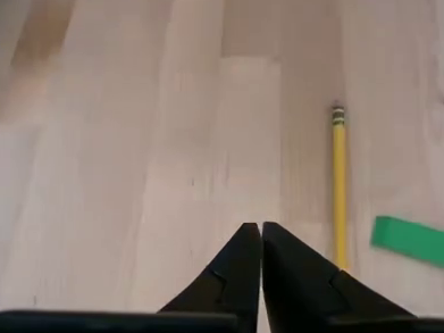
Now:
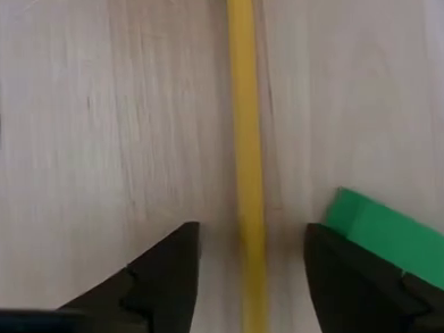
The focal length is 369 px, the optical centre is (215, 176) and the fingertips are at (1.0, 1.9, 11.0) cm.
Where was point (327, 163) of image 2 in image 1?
[373, 205]
